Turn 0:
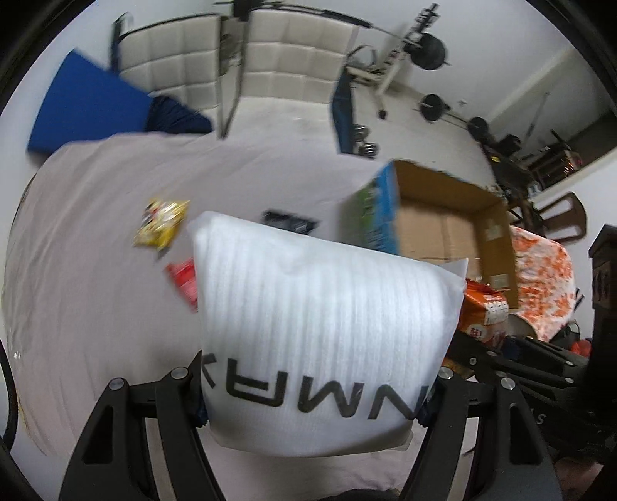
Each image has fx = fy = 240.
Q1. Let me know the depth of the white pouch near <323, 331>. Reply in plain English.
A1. 7.0 centimeters, roughly.

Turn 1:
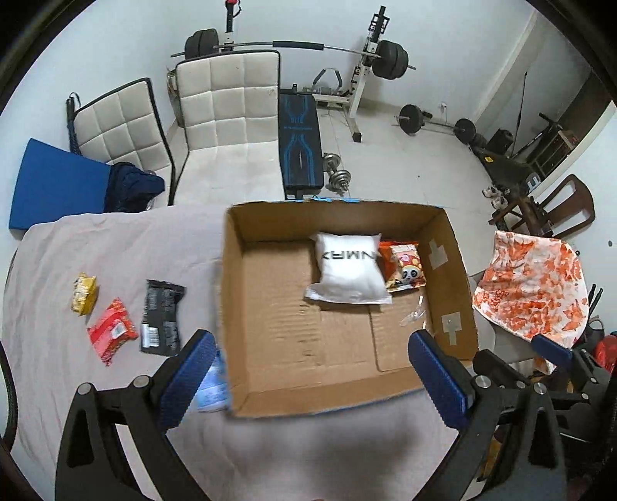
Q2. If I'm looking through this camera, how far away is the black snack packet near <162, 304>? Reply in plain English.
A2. Roughly 31.7 centimeters from the viewpoint.

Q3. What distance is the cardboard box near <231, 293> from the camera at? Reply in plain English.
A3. Depth: 28.9 centimeters.

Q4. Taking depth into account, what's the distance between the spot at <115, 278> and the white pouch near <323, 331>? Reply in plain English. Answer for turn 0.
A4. I'd say 36.6 centimeters.

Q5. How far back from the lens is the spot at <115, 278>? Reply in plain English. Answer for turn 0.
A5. Somewhere near 27.1 centimeters.

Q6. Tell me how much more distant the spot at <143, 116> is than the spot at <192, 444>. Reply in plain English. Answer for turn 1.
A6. The spot at <143, 116> sits 33.0 centimeters further back.

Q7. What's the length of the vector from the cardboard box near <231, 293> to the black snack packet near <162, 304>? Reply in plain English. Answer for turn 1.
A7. 14.0 centimeters

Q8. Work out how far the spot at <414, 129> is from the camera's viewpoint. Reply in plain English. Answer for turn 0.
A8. Somewhere near 164.8 centimeters.

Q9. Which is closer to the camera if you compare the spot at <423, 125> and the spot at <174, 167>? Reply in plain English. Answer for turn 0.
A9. The spot at <174, 167> is nearer the lens.

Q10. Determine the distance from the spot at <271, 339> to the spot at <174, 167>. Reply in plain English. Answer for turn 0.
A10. Roughly 39.8 centimeters.

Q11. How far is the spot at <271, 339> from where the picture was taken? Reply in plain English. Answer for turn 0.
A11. It's roughly 6.8 centimeters from the lens.

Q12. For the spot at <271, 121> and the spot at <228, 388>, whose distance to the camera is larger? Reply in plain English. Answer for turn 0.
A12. The spot at <271, 121>, I'd say.

